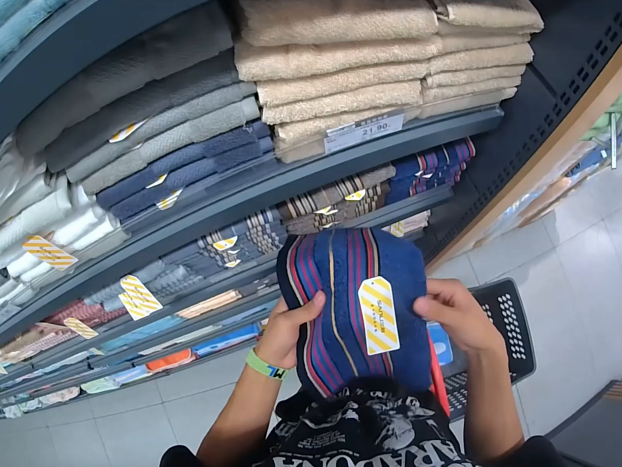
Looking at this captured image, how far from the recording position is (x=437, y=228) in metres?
0.84

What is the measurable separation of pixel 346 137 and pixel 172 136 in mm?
188

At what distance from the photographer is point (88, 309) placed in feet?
1.58

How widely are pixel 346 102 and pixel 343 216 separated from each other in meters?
0.29

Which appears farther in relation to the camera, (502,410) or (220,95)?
(502,410)

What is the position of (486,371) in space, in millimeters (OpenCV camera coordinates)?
(224, 171, 334)

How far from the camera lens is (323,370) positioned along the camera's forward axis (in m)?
0.39

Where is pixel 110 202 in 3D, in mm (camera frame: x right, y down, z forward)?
(-223, -40, 306)

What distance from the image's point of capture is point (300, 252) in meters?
0.42

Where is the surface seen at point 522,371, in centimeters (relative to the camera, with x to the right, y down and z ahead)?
(79.0, 49.0, 91.0)

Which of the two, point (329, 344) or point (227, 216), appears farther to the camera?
point (227, 216)

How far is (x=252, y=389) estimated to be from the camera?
38.5 centimetres

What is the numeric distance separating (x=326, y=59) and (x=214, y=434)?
17.93 inches

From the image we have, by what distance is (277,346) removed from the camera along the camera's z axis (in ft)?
1.27

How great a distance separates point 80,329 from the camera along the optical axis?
0.50 meters

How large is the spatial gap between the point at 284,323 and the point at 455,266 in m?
1.33

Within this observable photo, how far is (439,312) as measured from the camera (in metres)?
0.33

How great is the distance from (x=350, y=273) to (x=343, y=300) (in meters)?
0.03

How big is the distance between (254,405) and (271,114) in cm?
35.4

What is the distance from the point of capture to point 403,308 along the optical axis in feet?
1.11
